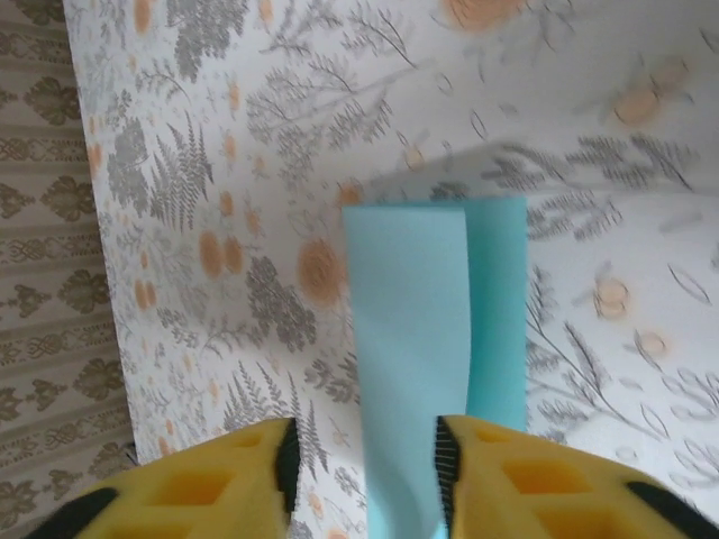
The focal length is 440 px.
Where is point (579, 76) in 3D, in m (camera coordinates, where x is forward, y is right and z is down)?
(0.145, 0.072, -0.064)

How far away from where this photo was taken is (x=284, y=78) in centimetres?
25.9

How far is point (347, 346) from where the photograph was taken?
255 mm

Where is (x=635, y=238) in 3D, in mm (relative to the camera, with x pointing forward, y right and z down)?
(140, 88, -10)

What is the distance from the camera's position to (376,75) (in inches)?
8.20

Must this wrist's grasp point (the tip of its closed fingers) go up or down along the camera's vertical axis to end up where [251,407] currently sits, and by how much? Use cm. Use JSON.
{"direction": "down", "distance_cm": 7.7}

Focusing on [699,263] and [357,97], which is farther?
[357,97]

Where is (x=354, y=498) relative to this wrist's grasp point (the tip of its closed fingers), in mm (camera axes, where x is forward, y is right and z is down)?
(180, -6, 108)

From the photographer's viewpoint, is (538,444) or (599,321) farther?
(599,321)

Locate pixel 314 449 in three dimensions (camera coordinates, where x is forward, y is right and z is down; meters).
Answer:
(0.299, -0.033, 0.123)

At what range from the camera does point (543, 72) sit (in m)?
0.153

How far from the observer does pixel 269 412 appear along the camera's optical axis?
337 millimetres

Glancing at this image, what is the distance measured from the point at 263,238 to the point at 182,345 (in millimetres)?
214

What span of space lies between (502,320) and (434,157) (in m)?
0.075

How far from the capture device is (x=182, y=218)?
0.402 metres

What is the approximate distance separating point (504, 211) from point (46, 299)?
70.4cm

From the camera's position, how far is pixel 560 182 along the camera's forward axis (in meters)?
0.155

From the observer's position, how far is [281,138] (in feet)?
0.891

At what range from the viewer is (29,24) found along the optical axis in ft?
2.033

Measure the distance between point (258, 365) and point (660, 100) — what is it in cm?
29.5

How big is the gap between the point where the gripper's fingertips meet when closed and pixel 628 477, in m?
0.048

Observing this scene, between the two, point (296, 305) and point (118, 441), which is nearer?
point (296, 305)

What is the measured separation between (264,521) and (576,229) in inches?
5.37

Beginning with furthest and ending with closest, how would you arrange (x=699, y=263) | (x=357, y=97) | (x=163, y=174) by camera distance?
(x=163, y=174)
(x=357, y=97)
(x=699, y=263)

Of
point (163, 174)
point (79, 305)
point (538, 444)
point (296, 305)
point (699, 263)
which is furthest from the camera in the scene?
point (79, 305)

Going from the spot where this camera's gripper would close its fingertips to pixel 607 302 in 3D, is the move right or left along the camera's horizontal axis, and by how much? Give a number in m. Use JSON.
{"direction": "right", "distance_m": 0.083}

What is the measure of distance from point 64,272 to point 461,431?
741 millimetres
